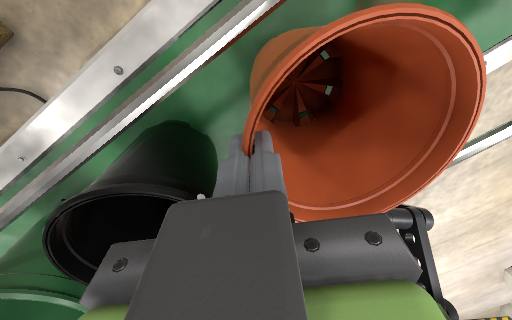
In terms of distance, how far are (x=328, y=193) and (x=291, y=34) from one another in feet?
0.462

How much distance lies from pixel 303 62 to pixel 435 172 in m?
0.172

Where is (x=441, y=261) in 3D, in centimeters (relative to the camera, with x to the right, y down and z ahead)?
(190.1, 104.0, 226.2)

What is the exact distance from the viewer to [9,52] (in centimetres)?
82.5

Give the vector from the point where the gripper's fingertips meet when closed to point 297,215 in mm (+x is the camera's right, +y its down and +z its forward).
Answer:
(35, 52, 16)

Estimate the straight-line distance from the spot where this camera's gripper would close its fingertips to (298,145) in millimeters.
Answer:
112

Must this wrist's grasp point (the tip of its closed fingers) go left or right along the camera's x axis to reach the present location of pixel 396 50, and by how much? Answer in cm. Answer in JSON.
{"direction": "right", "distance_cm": 10.3}

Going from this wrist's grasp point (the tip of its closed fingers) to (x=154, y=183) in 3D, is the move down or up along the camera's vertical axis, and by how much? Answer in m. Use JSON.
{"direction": "down", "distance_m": 0.025}

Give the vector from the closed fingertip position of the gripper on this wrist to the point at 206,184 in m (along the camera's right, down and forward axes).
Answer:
(-0.043, 0.030, 0.044)

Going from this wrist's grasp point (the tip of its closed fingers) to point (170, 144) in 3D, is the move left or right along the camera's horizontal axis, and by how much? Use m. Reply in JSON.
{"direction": "left", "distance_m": 0.085}

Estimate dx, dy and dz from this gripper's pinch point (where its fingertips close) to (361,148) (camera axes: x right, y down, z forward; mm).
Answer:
(108, -3, 62)

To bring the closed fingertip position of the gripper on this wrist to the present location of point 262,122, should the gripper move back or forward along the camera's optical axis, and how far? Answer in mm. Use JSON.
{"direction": "forward", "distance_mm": 97}

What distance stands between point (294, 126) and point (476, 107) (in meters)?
0.177

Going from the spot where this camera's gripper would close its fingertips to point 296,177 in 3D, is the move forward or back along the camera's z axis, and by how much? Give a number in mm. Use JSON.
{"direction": "forward", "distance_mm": 54}

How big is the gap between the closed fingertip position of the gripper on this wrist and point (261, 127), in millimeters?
86

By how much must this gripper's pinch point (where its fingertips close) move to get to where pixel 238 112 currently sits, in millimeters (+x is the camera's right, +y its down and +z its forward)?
(-21, -55, 137)

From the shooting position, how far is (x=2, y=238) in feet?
1.212

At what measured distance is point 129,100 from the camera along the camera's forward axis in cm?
11.9

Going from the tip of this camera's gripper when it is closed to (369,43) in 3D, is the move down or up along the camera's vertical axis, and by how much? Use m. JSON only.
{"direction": "up", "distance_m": 0.087}

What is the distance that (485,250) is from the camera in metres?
2.246
